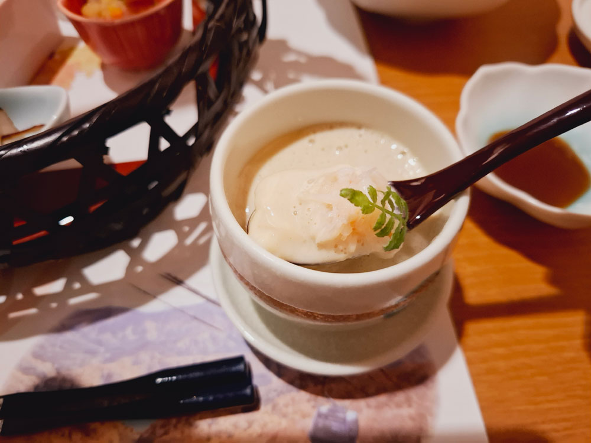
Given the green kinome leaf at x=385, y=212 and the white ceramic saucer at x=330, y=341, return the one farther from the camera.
the white ceramic saucer
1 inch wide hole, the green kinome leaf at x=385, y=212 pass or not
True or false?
true
